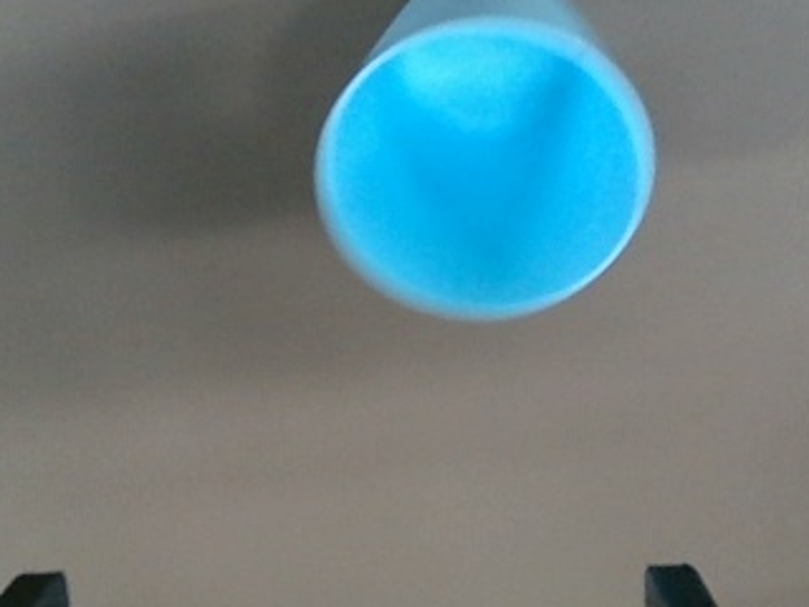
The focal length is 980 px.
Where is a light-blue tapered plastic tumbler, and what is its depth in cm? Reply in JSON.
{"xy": [484, 175], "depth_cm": 29.9}
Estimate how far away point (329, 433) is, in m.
0.38
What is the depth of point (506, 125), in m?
0.30
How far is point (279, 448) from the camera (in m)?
0.38
